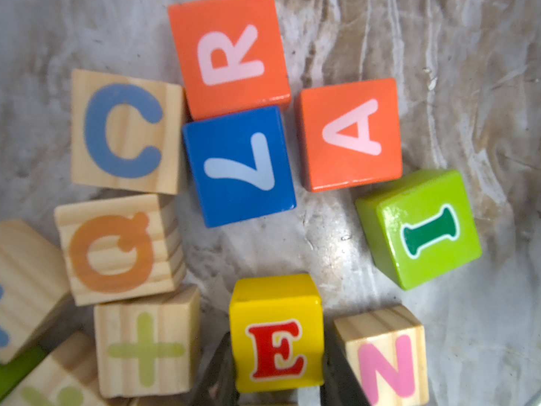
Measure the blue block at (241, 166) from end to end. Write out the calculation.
Real span ~ 2.9 cm
Edges: (193, 176), (287, 157)
Apparent span = sqrt((287 - 193)**2 + (176 - 157)**2) = 96 px
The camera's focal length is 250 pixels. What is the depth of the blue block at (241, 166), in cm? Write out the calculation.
Distance = focal length * real span / apparent span = 250 * 2.9 / 96 = 7.6 cm
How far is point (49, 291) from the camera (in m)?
0.076
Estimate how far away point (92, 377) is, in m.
0.084
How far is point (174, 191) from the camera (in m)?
0.076
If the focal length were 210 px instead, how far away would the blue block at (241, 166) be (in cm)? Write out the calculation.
Distance = focal length * real span / apparent span = 210 * 2.9 / 96 = 6.3 cm
